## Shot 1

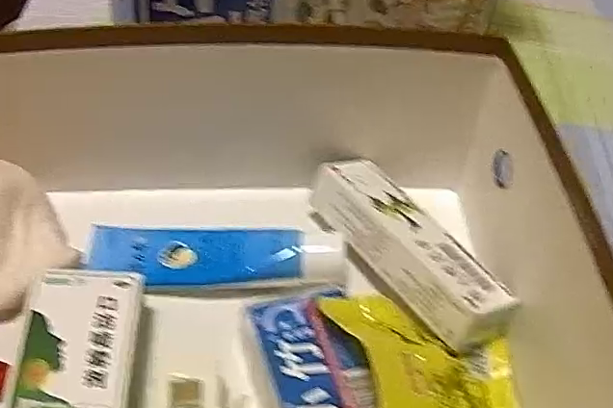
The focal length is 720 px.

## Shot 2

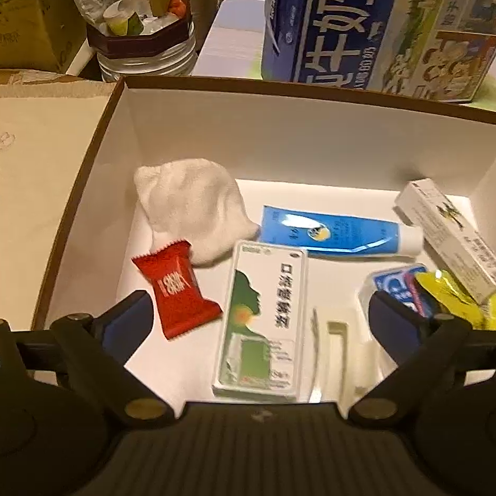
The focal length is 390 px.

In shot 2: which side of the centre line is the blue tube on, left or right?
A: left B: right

B: right

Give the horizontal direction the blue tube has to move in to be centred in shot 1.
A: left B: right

B: right

